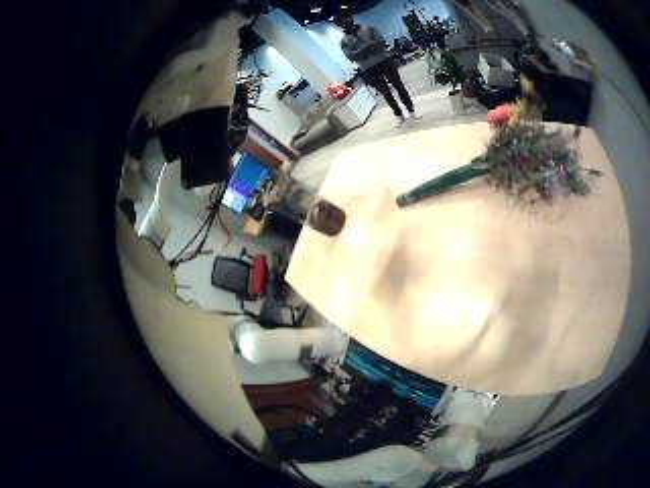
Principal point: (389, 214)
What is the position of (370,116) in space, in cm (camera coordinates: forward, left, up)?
(263.4, 38.5, 190.9)

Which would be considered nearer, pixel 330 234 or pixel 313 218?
pixel 313 218

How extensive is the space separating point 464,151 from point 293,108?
4.764 meters

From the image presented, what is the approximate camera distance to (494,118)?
0.794 ft

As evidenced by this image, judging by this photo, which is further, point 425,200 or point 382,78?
point 382,78

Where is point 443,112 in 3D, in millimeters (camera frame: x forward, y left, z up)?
(1676, -689, 1322)

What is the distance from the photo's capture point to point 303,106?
315.6 centimetres

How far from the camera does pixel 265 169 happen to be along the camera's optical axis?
4.688 feet

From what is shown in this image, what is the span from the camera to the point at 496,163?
0.946ft

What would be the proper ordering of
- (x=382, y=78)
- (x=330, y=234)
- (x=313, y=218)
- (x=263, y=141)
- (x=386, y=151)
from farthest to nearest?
(x=263, y=141), (x=382, y=78), (x=386, y=151), (x=330, y=234), (x=313, y=218)

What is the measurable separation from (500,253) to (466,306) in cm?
13.5

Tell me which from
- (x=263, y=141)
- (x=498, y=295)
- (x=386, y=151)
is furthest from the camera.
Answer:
(x=263, y=141)

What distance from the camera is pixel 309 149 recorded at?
11.000 feet

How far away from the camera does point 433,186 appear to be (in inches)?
15.53

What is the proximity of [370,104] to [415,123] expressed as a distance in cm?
143.9

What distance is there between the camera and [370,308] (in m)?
0.371

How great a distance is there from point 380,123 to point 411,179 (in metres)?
2.310

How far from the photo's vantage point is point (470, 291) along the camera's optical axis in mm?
280

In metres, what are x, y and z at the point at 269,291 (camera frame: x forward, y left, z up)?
(1.606, 1.682, -1.061)

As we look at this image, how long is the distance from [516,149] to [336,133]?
10.841ft

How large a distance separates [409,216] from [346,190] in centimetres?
34.7

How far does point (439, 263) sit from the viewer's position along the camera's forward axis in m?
0.340

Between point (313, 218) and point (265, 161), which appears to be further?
point (265, 161)
